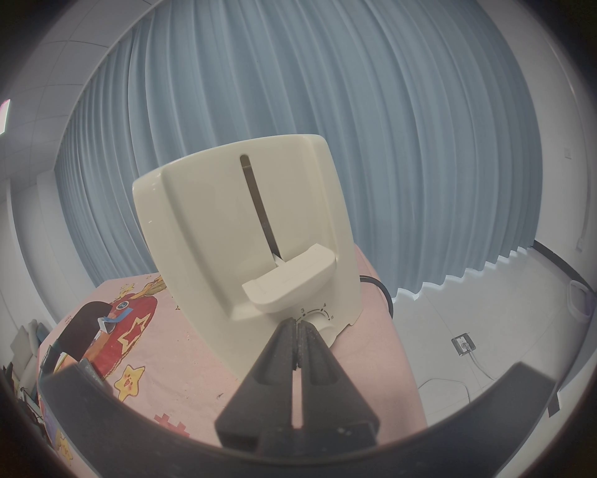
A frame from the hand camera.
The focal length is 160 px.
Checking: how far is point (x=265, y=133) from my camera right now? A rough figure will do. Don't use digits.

sixty-eight centimetres

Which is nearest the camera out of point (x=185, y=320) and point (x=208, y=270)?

point (x=208, y=270)

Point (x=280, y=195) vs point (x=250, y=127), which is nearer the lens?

point (x=280, y=195)

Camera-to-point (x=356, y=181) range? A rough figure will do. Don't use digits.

seventy-four centimetres

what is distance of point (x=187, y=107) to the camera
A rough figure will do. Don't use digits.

sixty-one centimetres

